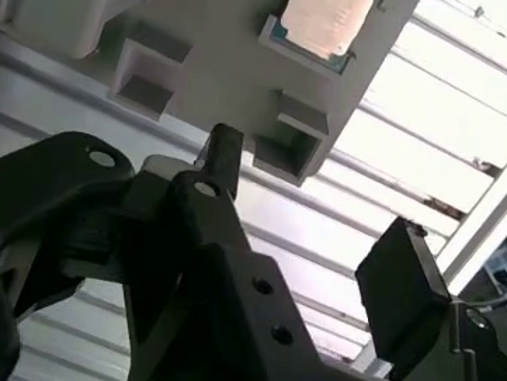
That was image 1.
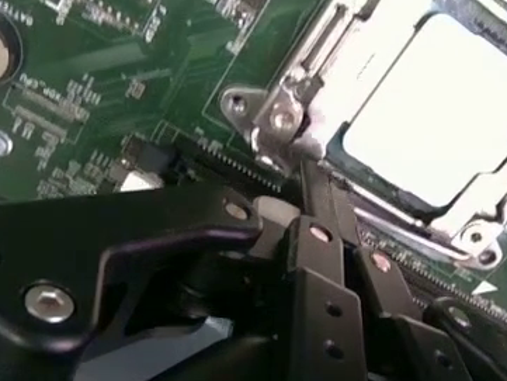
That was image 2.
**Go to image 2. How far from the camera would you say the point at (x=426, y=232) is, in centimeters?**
about 17.2 centimeters

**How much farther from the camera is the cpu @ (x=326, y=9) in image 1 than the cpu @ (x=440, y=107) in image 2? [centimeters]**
16.4 centimeters

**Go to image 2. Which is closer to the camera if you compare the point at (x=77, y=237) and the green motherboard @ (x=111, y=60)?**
the point at (x=77, y=237)

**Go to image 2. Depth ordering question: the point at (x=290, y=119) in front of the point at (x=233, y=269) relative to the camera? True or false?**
false

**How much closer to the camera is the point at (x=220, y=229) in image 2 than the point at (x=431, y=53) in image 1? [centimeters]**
23.9 centimeters

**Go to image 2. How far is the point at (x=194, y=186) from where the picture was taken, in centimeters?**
about 11.3 centimeters

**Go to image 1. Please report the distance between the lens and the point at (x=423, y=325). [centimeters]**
about 12.2 centimeters

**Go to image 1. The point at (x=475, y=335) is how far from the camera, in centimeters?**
about 10.8 centimeters

